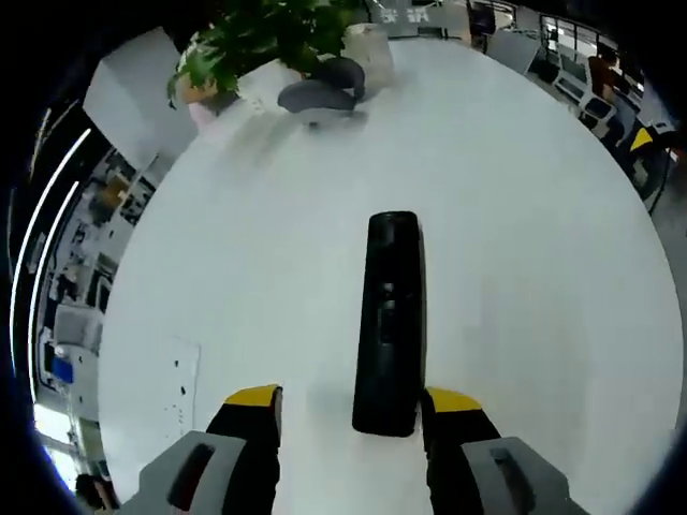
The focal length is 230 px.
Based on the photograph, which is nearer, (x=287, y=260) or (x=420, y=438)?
(x=420, y=438)

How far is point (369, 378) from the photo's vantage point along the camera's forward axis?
0.420 feet

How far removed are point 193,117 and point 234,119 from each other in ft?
1.769

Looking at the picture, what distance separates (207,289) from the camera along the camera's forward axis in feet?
0.707

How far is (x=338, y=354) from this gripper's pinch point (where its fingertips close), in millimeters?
29

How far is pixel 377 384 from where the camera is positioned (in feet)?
0.410

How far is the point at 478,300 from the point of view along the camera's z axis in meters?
0.139

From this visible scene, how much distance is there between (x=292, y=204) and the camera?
226 millimetres

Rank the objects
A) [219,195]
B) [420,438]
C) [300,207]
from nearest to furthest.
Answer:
[420,438], [300,207], [219,195]

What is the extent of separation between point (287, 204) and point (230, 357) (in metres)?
0.166

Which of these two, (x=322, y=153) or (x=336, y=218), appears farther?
(x=322, y=153)

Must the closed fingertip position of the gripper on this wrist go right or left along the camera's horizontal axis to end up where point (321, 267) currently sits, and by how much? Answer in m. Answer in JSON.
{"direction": "left", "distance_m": 0.025}

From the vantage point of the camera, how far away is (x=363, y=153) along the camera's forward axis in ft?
0.762

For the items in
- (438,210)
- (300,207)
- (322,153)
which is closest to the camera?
(438,210)

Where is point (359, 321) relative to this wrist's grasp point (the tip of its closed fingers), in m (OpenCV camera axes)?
(0.005, -0.018, 0.033)

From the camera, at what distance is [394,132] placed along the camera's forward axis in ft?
0.784

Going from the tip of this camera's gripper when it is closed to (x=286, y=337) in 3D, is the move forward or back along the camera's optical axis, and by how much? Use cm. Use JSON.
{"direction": "forward", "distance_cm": 4.2}

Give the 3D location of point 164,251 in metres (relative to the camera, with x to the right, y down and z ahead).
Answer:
(-0.332, -0.041, 0.291)

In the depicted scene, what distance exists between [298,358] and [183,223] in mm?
330

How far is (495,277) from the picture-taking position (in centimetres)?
14.1

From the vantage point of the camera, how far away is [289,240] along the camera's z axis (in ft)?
0.673

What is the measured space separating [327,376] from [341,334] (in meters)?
0.032

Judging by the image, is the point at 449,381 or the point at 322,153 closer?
the point at 449,381

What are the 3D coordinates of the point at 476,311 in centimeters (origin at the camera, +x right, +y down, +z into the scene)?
(8.1, 2.5, 13.6)

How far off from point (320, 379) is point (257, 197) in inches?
8.74

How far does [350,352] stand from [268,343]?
69mm

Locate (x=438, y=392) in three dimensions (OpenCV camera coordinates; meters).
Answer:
(0.041, 0.058, 0.096)
